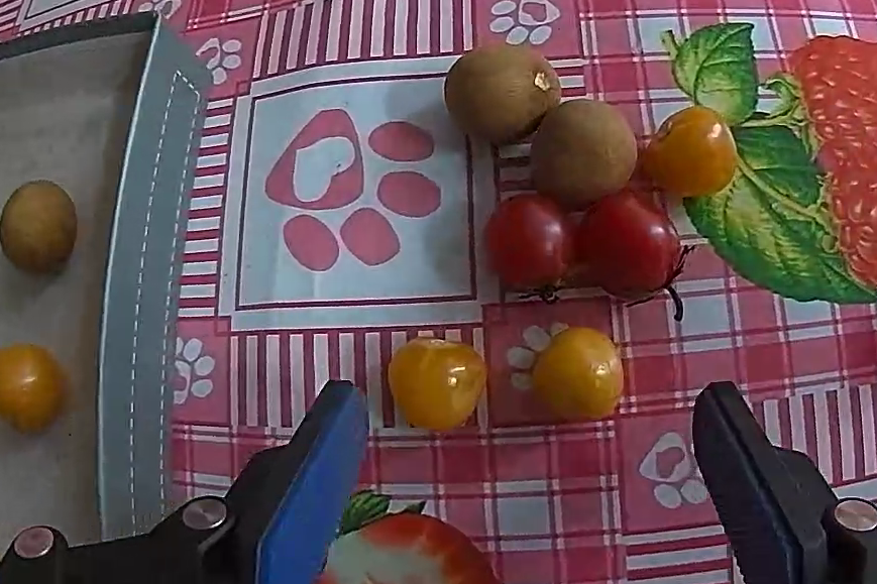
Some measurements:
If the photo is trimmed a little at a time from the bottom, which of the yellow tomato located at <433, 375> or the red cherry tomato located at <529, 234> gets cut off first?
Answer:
the yellow tomato
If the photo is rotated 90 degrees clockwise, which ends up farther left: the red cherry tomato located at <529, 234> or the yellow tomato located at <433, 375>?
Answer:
the yellow tomato
